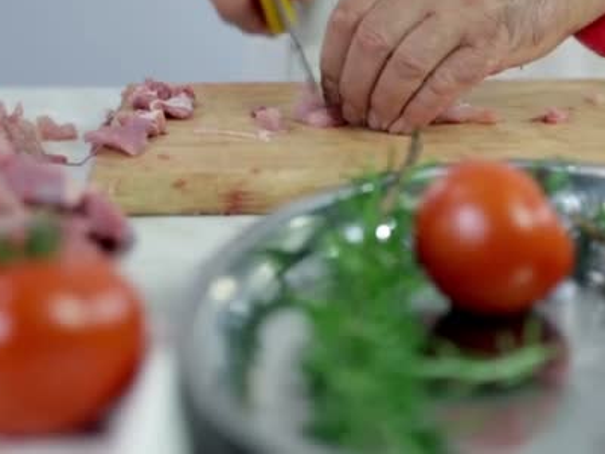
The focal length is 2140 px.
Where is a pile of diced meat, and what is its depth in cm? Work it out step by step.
Position in the image: (144, 115)
Edge pixels: (93, 144), (191, 88)
Size in pixels = sqrt((191 - 93)^2 + (144 - 88)^2) = 113 px
Actual size ≈ 7.0 cm
Distance from the camera = focal length * actual size / size in pixels = 2140 * 7.0 / 113 = 132.6 cm
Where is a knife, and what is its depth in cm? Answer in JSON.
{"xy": [280, 8], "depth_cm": 142.1}
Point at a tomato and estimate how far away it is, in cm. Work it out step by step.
Position in the image: (492, 239)
Edge pixels: (431, 185), (549, 292)
Size in pixels = sqrt((549 - 431)^2 + (292 - 185)^2) = 159 px
Actual size ≈ 7.1 cm
Distance from the camera = focal length * actual size / size in pixels = 2140 * 7.1 / 159 = 95.6 cm
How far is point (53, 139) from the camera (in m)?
1.368
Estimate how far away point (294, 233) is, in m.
1.014
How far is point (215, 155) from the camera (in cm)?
127.5
